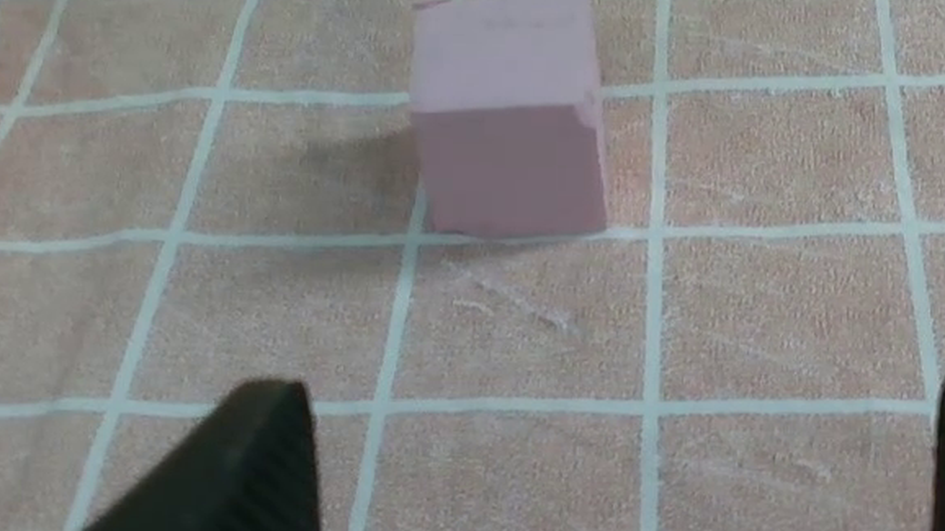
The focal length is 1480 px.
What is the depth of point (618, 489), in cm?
24.8
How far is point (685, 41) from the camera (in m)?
0.327
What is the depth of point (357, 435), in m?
0.261
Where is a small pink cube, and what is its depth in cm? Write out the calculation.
Pixel: (506, 95)
Opposite edges: (414, 123), (601, 107)
Size in the image = sqrt((601 - 414)**2 + (123 - 107)**2) = 188 px
Physical size ~ 3.4 cm
Depth = focal length * physical size / size in the image = 1480 * 3.4 / 188 = 26.8 cm
